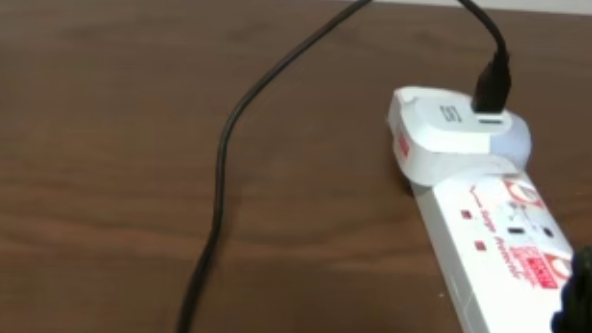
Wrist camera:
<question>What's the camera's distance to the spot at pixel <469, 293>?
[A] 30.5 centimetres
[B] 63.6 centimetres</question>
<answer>[A]</answer>
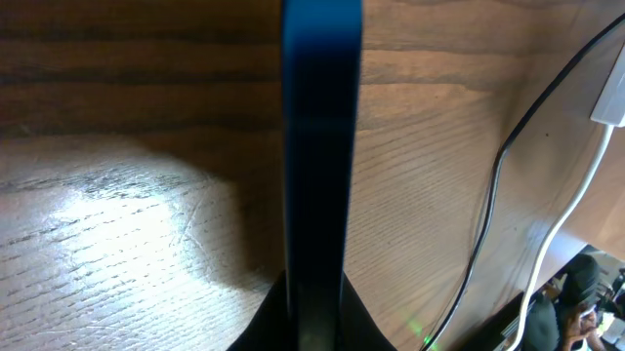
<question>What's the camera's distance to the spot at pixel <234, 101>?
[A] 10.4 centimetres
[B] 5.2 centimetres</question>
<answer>[A]</answer>
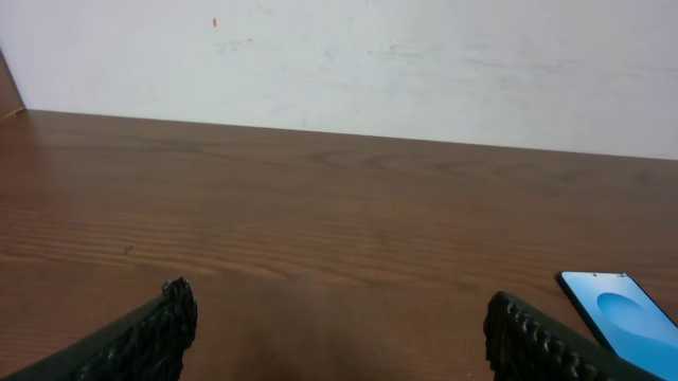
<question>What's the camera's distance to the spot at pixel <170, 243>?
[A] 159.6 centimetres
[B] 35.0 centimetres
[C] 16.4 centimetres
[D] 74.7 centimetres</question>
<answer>[B]</answer>
